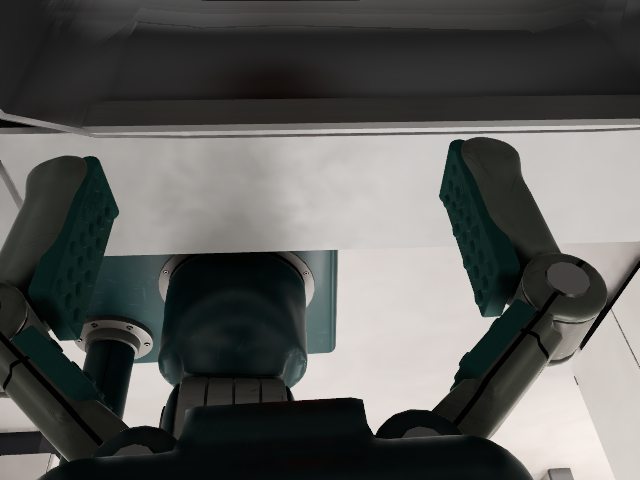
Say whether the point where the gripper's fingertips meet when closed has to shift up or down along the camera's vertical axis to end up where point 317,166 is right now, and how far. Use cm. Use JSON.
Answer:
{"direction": "up", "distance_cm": 3.9}

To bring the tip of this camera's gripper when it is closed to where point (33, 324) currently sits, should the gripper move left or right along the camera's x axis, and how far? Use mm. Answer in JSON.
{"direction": "left", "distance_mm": 37}

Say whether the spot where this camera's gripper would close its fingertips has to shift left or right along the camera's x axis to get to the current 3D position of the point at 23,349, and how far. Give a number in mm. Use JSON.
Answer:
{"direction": "left", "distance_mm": 35}

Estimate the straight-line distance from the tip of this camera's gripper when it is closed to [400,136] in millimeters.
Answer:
283

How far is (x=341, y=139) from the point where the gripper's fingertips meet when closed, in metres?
0.275

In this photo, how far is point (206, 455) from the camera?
0.200ft

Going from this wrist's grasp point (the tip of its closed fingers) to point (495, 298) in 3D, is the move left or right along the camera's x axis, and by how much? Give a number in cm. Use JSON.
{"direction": "right", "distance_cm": 3.9}

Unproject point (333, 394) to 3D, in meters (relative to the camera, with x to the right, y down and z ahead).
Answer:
(0.062, 0.715, 2.607)

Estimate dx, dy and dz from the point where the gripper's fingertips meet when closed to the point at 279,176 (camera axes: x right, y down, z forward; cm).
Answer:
(-2.1, -3.2, 29.0)

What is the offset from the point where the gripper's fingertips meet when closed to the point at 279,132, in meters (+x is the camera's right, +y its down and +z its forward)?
(-0.019, -0.058, 0.261)

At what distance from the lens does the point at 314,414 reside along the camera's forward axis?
2.59 inches

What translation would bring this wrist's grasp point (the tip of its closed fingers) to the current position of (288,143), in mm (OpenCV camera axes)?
(-13, -52, 268)

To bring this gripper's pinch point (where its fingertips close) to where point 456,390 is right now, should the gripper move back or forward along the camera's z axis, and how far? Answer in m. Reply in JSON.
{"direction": "back", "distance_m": 0.038}

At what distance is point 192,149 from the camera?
0.386 meters

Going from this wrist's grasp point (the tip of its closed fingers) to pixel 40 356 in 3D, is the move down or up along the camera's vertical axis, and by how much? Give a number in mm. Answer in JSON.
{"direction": "down", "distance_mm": 31}

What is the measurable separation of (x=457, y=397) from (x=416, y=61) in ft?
1.327

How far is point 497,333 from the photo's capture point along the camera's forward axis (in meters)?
0.084

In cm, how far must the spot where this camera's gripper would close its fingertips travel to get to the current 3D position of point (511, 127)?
31.0

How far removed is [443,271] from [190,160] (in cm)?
166.7

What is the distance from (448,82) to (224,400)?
0.308 meters
